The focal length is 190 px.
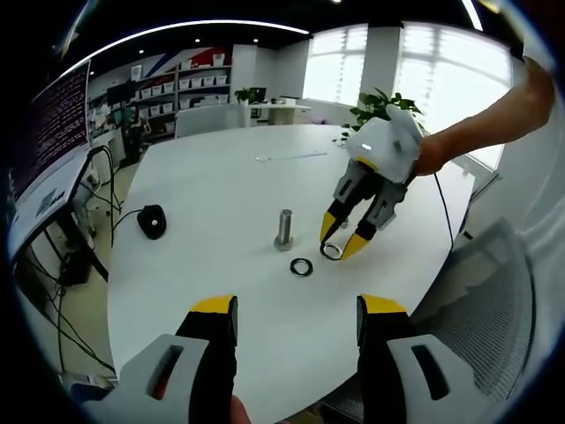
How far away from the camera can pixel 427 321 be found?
0.199m

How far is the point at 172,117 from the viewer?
3.241 m

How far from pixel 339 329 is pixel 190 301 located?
203 millimetres

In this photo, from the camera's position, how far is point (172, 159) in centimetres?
61.1

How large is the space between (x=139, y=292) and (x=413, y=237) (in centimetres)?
54.0

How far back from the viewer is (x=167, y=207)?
0.368 meters

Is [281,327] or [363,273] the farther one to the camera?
[363,273]

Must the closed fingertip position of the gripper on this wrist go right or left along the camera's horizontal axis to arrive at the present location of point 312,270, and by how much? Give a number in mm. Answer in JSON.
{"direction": "right", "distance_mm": 28}

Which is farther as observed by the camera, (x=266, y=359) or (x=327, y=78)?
(x=327, y=78)

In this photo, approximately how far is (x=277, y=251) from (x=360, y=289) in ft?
0.480

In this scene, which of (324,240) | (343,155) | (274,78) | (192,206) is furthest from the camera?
(274,78)

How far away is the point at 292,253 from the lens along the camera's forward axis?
0.304m

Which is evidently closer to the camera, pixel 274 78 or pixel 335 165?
pixel 335 165

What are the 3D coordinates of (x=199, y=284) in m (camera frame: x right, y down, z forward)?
(-0.132, 0.099, 0.234)

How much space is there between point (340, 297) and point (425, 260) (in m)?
0.214

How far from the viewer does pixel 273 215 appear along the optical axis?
0.377 metres

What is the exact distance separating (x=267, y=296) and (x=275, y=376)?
0.112 m

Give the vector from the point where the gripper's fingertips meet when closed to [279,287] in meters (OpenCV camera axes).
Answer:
(-0.020, 0.041, 0.134)

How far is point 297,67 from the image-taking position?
346.4cm

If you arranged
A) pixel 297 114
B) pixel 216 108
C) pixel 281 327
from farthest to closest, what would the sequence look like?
pixel 297 114 → pixel 216 108 → pixel 281 327

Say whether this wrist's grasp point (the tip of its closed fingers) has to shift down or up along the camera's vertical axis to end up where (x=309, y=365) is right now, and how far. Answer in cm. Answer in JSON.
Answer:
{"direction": "down", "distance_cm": 11.2}

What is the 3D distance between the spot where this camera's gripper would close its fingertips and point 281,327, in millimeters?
118

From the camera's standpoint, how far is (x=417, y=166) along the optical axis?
0.639 ft

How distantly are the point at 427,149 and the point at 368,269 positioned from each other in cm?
20.8

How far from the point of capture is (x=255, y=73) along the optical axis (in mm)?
3770

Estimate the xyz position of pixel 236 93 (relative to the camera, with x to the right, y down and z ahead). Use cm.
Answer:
(-95.0, -211.4, 260.5)

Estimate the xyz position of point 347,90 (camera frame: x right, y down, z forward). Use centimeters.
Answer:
(107.2, -241.6, 288.6)
